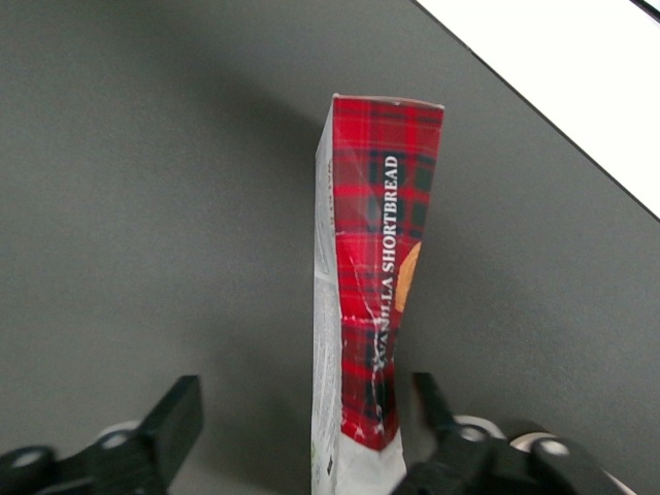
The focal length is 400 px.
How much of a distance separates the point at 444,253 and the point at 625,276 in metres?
0.129

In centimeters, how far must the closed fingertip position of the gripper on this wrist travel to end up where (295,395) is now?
8.4

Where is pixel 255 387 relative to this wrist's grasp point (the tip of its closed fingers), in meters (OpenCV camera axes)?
(-0.034, 0.027, 0.073)

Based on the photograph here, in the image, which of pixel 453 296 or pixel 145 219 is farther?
pixel 453 296

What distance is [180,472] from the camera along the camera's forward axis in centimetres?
23.2

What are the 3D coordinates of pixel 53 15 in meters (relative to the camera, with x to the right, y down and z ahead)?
(-0.153, -0.130, 0.219)

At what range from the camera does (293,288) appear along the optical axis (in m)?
0.239

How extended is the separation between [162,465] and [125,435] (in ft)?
0.053

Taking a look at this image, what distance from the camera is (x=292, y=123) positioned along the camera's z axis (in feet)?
0.779

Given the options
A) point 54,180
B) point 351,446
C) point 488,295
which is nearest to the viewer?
point 351,446

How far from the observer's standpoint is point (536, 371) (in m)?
0.260

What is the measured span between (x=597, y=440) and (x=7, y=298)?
1.224 ft

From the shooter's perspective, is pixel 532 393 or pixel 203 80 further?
pixel 532 393

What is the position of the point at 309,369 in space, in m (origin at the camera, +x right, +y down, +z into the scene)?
(-0.014, 0.071, 0.242)

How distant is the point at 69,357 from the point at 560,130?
33.0 centimetres

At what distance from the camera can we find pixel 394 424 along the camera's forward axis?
0.450ft

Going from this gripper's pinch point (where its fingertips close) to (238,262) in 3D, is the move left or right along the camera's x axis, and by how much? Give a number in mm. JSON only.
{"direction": "left", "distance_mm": 43}

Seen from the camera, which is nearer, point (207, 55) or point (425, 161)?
point (425, 161)

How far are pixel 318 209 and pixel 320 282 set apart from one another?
0.039 metres

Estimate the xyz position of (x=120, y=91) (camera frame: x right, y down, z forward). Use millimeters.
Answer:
(-120, -91, 224)

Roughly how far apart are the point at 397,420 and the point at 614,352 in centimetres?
21.0

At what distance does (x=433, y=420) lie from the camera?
116 mm

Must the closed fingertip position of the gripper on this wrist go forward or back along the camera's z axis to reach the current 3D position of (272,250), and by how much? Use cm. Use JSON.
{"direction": "forward", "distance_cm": 7.3}

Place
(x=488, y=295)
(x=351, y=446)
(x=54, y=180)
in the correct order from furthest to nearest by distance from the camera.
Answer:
(x=488, y=295) → (x=54, y=180) → (x=351, y=446)

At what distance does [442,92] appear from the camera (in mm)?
249

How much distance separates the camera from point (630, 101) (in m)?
0.266

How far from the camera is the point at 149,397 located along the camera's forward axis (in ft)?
0.751
